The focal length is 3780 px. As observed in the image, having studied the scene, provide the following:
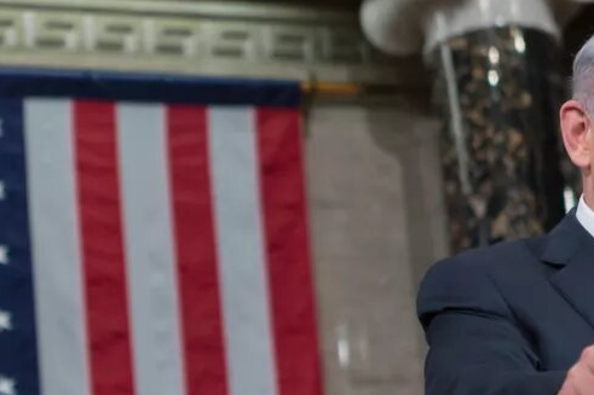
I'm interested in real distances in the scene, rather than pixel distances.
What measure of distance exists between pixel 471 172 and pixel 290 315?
1.10 metres

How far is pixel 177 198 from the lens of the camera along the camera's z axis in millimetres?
15530

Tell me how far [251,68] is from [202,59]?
23 cm

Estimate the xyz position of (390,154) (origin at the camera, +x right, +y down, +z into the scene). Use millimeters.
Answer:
(405, -190, 16441)

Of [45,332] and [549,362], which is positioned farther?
[45,332]

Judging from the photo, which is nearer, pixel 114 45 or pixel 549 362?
pixel 549 362

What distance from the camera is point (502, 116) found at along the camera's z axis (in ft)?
48.7

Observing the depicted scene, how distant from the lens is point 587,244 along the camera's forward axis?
19.4 ft

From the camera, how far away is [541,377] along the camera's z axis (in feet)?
17.0

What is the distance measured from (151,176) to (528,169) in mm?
1733

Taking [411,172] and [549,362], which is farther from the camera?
[411,172]

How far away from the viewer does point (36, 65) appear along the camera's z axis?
622 inches

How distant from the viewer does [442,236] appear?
1627cm

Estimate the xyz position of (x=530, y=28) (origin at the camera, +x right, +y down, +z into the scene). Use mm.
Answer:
(937, -680, 15164)

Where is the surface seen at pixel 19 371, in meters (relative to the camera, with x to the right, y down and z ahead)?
(-1.09, 0.68, 14.78)

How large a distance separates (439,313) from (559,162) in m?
9.16

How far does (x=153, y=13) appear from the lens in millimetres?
16272

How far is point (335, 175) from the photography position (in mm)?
16272

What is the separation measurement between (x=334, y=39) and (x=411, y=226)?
0.97 meters

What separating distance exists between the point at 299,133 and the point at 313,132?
1.33ft

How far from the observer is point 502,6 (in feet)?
49.8
